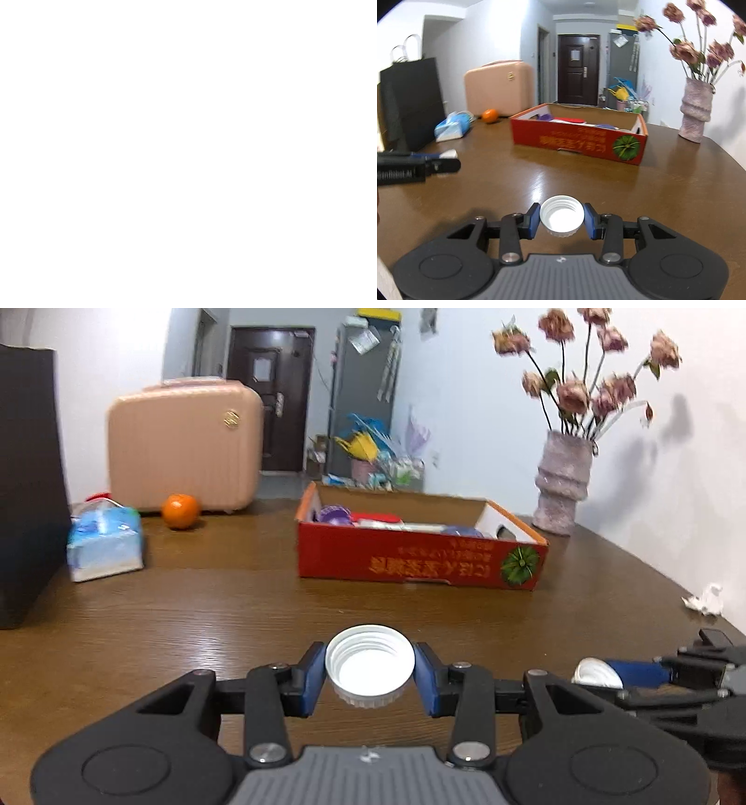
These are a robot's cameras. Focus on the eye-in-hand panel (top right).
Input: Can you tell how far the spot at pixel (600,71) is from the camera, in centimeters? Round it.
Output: 405 centimeters
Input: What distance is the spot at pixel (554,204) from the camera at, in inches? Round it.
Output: 5 inches
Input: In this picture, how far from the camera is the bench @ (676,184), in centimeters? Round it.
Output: 28 centimeters
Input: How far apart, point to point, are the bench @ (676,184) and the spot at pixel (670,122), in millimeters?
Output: 1180 millimeters
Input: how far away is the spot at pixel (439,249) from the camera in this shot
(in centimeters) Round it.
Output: 5 centimeters
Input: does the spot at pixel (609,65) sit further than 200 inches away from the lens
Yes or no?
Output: no
